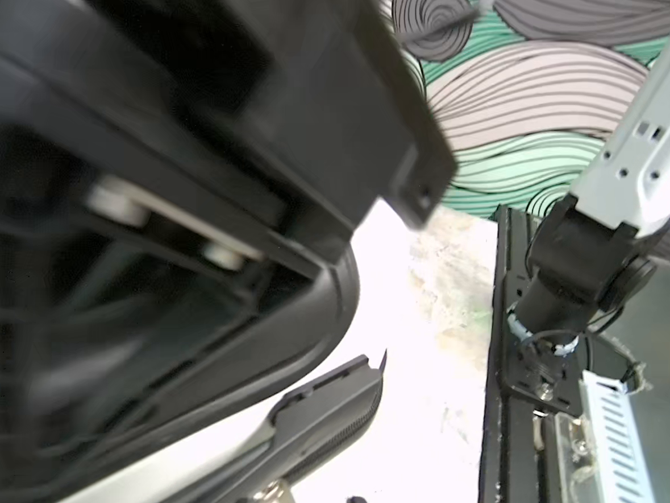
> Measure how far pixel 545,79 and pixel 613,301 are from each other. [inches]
14.2 in
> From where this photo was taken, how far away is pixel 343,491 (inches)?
10.6 in
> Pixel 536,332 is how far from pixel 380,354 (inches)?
12.0 in
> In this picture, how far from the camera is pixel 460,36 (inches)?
22.5 in
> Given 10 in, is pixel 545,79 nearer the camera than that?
no
